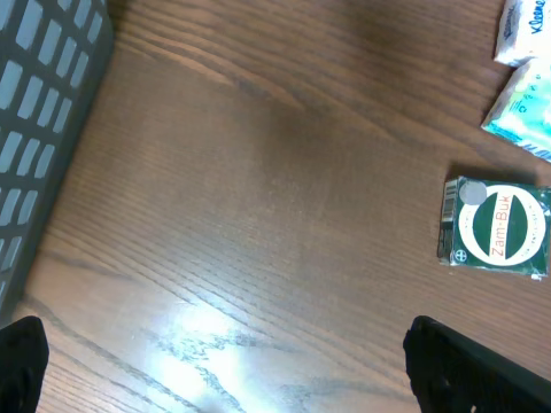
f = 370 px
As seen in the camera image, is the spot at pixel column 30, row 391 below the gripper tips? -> yes
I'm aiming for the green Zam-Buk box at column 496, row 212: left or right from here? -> right
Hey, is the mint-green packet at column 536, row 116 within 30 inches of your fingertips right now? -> yes
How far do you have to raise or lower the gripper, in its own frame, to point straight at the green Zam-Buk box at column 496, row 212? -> down: 1.7 inches
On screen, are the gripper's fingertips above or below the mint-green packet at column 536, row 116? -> below
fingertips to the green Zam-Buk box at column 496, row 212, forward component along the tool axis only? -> roughly 6.2 inches
